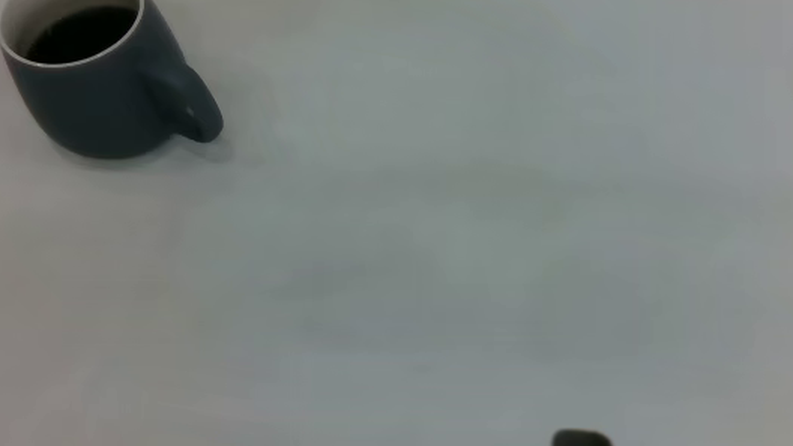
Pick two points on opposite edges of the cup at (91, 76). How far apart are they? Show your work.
Physical size ~ 9.5 cm
Endpoints: (31, 114), (171, 28)
Size in the image = sqrt((171 - 31)**2 + (114 - 28)**2) = 164 px
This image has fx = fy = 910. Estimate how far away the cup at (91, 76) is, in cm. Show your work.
Distance from the camera = focal length * physical size / size in the image = 910 * 9.5 / 164 = 52.7 cm
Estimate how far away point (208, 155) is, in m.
0.578
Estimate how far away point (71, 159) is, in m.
0.575
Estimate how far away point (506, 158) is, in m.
0.579
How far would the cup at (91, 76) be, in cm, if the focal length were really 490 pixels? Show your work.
Distance from the camera = focal length * physical size / size in the image = 490 * 9.5 / 164 = 28.4 cm
